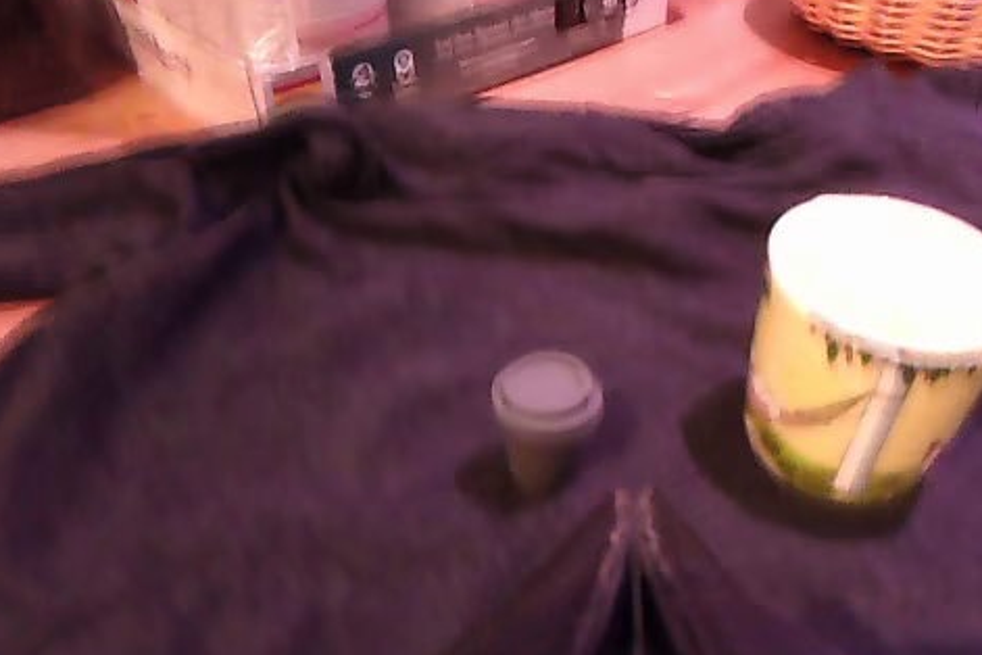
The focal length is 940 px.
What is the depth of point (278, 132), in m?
0.41
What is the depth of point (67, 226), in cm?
41.0
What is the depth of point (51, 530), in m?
0.30
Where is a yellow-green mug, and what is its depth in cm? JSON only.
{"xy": [885, 349], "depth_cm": 27.9}
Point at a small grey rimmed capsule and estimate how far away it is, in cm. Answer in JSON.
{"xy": [549, 414], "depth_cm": 29.9}
